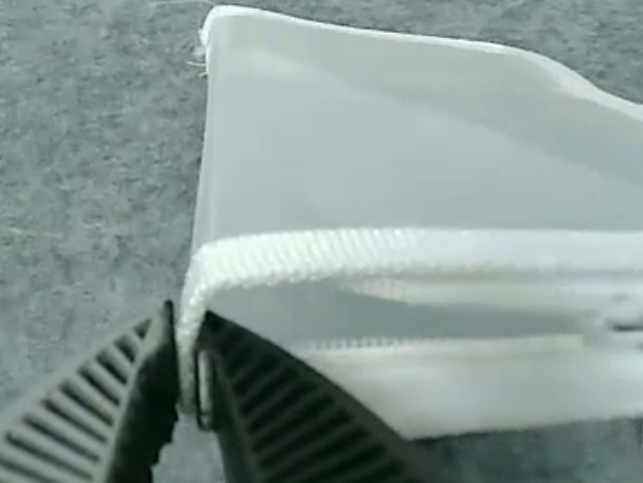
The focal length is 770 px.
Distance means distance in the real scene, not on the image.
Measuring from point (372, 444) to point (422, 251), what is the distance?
0.164 feet

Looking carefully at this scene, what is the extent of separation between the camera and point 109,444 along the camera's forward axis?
9.5 cm

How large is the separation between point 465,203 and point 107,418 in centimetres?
15.3

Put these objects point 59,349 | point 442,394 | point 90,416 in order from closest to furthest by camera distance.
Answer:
1. point 90,416
2. point 442,394
3. point 59,349

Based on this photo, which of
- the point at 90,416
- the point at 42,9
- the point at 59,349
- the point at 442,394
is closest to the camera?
the point at 90,416

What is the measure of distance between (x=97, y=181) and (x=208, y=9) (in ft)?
0.378

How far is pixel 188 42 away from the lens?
1.147 ft

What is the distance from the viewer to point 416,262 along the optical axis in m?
0.139

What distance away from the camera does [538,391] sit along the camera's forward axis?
17.5 cm

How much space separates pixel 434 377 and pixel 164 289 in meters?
0.131

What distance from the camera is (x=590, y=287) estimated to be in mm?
166

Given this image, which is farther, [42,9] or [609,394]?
[42,9]

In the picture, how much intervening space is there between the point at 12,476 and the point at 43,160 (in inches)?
9.31

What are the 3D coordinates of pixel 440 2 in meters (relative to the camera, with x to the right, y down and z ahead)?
(0.056, -0.113, 0.368)

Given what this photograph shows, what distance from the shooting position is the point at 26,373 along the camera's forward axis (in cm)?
24.8

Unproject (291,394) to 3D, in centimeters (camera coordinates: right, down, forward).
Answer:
(-0.4, 2.1, 10.7)

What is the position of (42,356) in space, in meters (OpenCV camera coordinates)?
(-0.092, 0.038, 0.252)

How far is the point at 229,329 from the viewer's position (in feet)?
0.408

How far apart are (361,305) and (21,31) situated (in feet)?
0.890

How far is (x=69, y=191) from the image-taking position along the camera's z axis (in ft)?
0.965

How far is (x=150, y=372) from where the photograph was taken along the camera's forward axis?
0.111m

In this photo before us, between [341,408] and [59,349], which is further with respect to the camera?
[59,349]

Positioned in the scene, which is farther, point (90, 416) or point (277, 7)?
point (277, 7)
